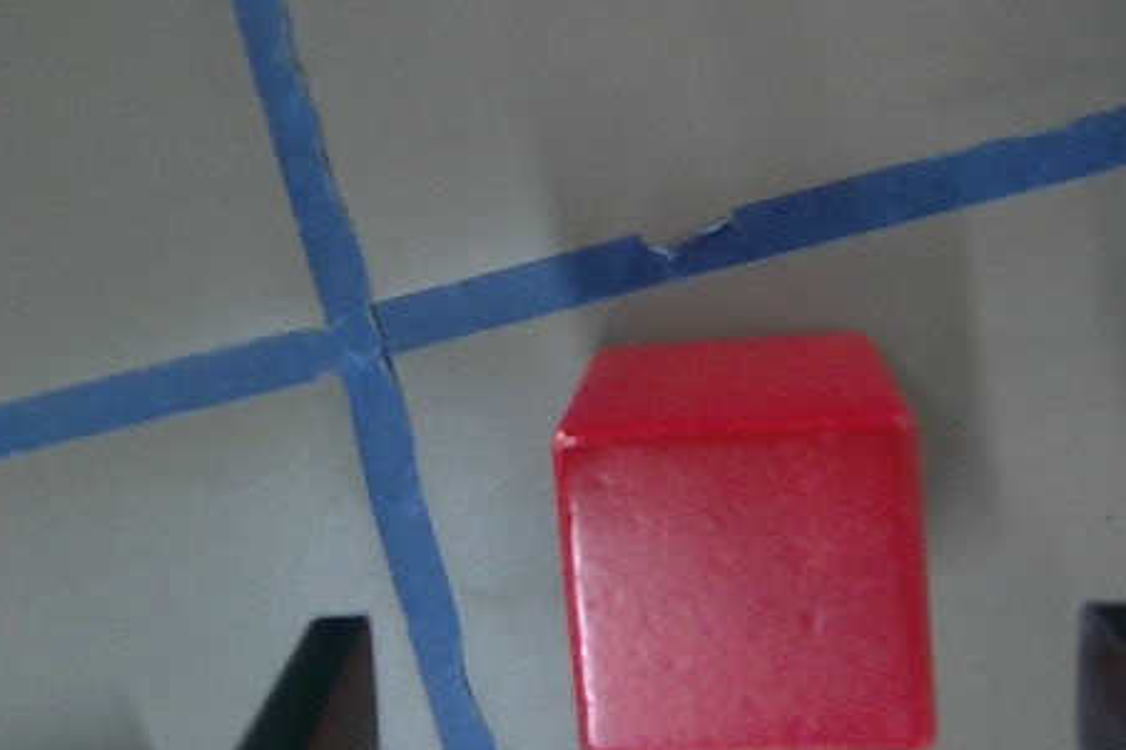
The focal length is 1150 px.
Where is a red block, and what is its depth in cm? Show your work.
Pixel: (736, 477)
Endpoints: (563, 562), (923, 539)
Size in the image = √((923 − 563)² + (562 − 539)²) = 361 px
Real size ≈ 4.9 cm
Depth = focal length × real size ÷ size in the image = 1150 × 4.9 ÷ 361 = 15.6 cm
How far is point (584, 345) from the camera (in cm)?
20.4
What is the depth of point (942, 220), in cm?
19.7
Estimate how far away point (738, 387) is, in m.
0.173
